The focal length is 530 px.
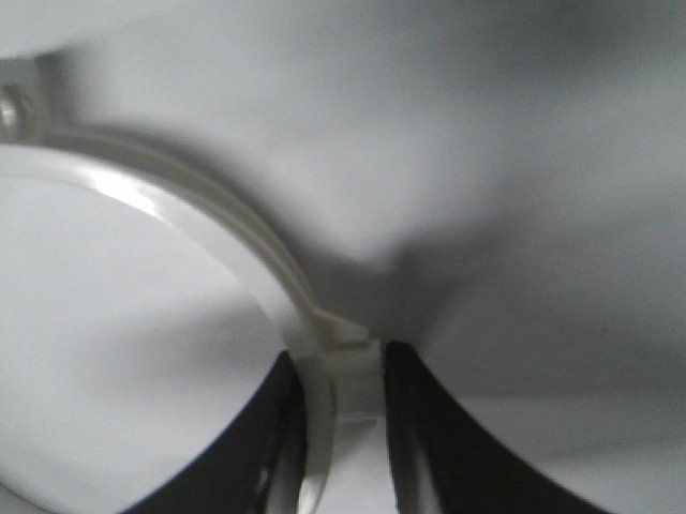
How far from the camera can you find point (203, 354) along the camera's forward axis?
0.136m

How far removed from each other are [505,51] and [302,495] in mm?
87

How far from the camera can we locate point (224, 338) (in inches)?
5.27

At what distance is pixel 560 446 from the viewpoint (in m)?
0.129

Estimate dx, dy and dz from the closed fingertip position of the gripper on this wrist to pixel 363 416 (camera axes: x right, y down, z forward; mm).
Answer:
(2, 7, 2)

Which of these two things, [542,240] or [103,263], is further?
[103,263]

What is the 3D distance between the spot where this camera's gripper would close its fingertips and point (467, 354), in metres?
0.029

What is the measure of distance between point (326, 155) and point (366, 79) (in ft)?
0.058

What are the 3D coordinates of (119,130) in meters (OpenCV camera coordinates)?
(-0.048, -0.025, 0.117)

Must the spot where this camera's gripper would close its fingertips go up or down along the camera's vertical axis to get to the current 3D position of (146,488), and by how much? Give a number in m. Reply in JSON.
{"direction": "down", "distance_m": 0.037}

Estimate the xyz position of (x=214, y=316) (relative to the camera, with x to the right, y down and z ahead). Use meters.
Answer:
(-0.031, 0.018, 0.133)

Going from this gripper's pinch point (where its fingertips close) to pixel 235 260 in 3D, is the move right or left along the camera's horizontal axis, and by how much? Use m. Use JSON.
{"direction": "left", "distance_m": 0.025}

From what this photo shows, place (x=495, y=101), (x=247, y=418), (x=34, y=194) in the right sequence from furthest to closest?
(x=34, y=194), (x=495, y=101), (x=247, y=418)

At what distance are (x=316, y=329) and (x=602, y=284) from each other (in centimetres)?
6.3

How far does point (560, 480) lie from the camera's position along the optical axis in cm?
13.2

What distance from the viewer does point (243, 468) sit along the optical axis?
0.234 feet

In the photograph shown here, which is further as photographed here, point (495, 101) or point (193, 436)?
point (193, 436)

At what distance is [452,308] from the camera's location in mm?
121

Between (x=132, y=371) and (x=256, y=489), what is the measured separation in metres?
0.087

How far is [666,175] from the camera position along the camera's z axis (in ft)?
0.356

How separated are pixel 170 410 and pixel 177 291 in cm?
3.4

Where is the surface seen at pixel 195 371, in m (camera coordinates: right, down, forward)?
(-0.037, 0.033, 0.137)

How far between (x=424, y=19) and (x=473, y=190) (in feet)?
0.117

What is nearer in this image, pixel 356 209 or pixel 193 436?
pixel 356 209

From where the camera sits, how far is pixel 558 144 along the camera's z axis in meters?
0.108

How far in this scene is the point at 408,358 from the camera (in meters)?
0.106

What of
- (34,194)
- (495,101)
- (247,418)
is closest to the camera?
(247,418)
